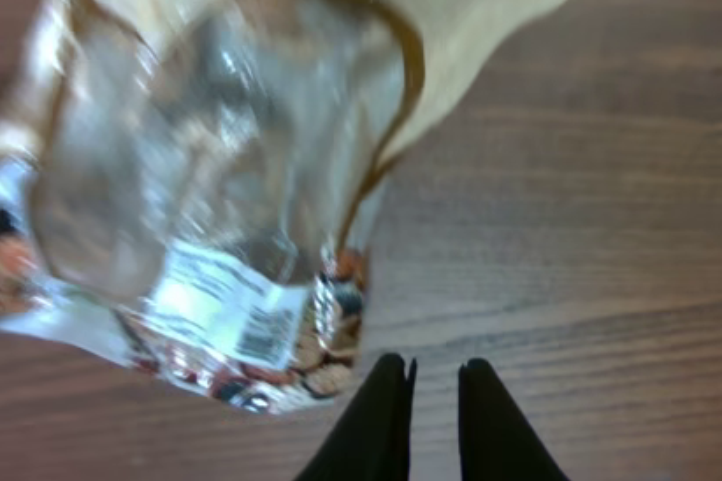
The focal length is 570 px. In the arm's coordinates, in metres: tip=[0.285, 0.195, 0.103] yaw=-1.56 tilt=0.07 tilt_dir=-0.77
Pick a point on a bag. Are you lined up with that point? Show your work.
Bag: at (288, 0)
Where the gripper would land: (427, 158)
Offset right in the image ≈ -0.042 m
Offset up in the image ≈ 0.053 m
Image right, in the arm's axes = (cos(yaw), sin(yaw)) = (cos(-1.56), sin(-1.56)) = (0.011, -1.000)
Image up, in the arm's axes = (-sin(yaw), cos(yaw)) = (1.000, 0.011)
Move = offset right * image right + offset up * image up = -0.042 * (0.011, -1.000) + 0.053 * (1.000, 0.011) = (0.053, 0.043) m
Target = tip + move = (0.285, 0.195) + (0.053, 0.043) = (0.338, 0.238) m
Distance to move = sqrt(0.053^2 + 0.043^2) = 0.068 m
Lined up (within 0.02 m)? 0.068 >= 0.02, so no
